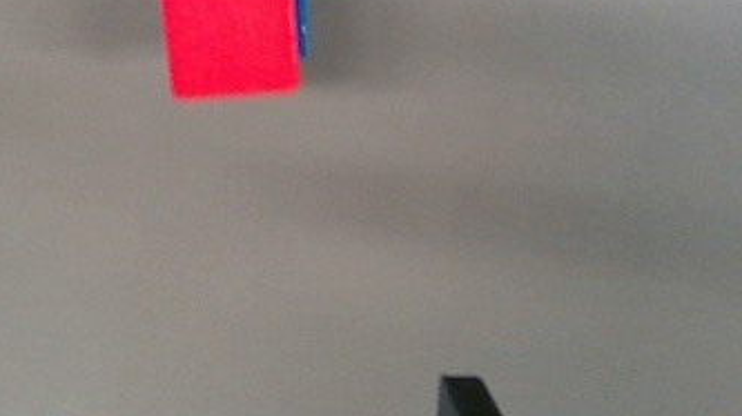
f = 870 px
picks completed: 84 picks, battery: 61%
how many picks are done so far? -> 84 picks
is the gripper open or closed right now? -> can't tell from this view
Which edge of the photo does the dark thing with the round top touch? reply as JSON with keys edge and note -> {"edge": "bottom", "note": "its top is flat, not round"}
How far away along the pointing direction is the red block @ (x=232, y=23) from the gripper fingertips? Use centimetres. Roughly is fine. -> 16 cm
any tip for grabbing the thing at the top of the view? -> center over it first, then grip opposite sides
